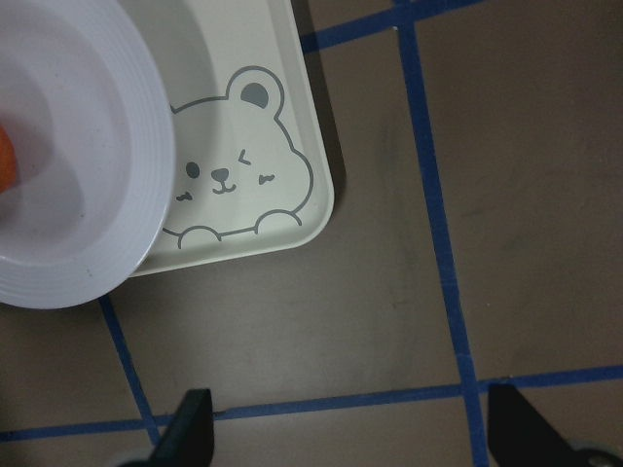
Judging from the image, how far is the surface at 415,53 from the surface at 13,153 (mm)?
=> I get 270 millimeters.
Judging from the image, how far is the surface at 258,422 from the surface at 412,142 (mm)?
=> I get 231 millimeters.
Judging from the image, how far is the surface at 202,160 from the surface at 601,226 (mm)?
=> I get 240 millimeters.
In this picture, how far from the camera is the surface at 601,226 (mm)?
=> Depth: 257 millimeters.
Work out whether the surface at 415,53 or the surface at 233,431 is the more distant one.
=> Farther: the surface at 233,431
